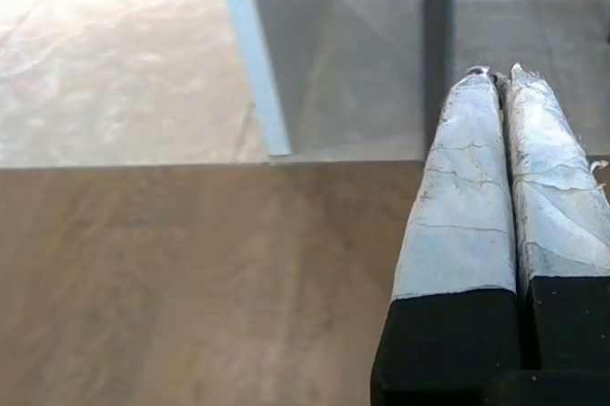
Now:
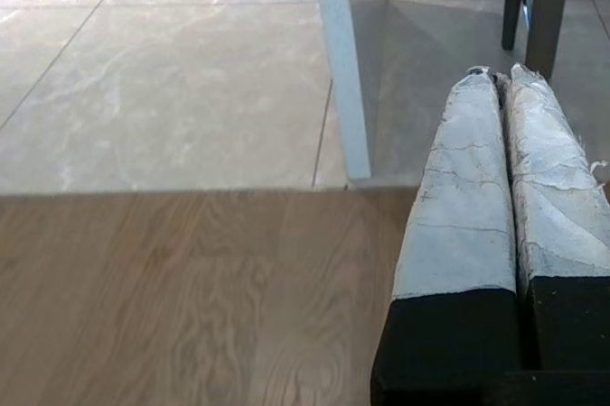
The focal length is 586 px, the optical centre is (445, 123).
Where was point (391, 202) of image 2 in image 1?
[308, 177]
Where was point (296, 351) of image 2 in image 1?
[199, 314]
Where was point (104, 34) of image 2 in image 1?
[49, 20]
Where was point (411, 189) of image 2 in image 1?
[329, 165]
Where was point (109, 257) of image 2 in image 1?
[30, 228]
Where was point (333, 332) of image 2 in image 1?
[235, 296]
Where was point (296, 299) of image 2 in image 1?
[205, 266]
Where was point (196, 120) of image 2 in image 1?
[129, 101]
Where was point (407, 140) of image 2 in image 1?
[330, 119]
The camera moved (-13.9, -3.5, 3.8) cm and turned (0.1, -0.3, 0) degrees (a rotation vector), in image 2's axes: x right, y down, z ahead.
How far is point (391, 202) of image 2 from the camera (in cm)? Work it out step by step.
Same point in image 1: (308, 177)
Lens distortion: small
Without the rotation = (308, 177) rotated by (-0.1, 0.3, 0) degrees = (311, 178)
Disparity in x = 311 - 391 = -80 px
Pixels from centre = 311 - 445 = -134 px
Depth = (focal length * move right - pixels from centre * move ahead) / disparity = (586 * (-13.9) - (-134) * 3.8) / (-80) = (-8145.4 - (-509.2)) / (-80) = -7636.2 / (-80) = 95.5 cm
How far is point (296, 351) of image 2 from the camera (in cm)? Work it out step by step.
Same point in image 1: (199, 314)
Lens distortion: small
Without the rotation = (199, 314) rotated by (-0.1, 0.3, 0) degrees = (202, 315)
Disparity in x = 202 - 296 = -94 px
Pixels from centre = 202 - 445 = -243 px
Depth = (focal length * move right - pixels from centre * move ahead) / disparity = (586 * (-13.9) - (-243) * 3.8) / (-94) = (-8145.4 - (-923.4)) / (-94) = -7222 / (-94) = 76.8 cm
